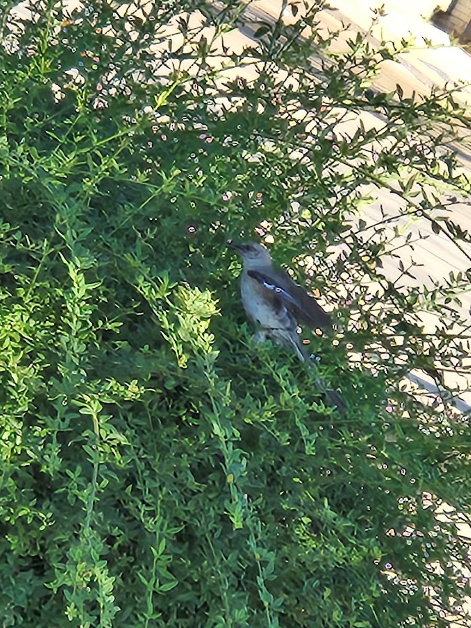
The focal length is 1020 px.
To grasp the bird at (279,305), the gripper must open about 6.8 cm.
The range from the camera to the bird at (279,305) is 114.5 cm.
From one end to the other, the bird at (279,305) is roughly 22.5 cm.
